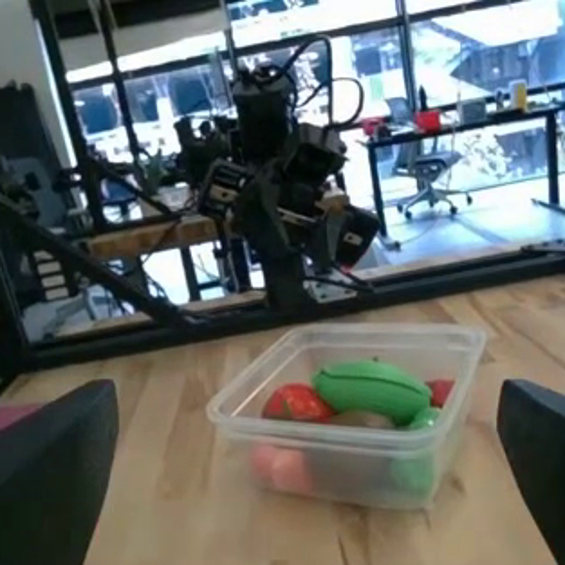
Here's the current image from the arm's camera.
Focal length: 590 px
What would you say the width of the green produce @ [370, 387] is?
Approximately 4 centimeters.
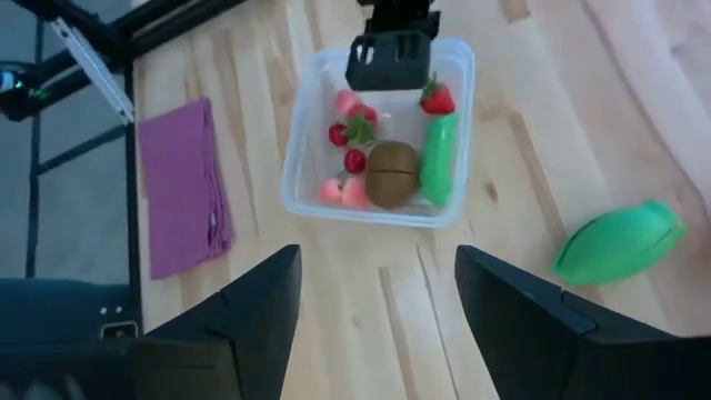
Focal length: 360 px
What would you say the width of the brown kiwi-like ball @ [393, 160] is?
Approximately 5 centimeters.
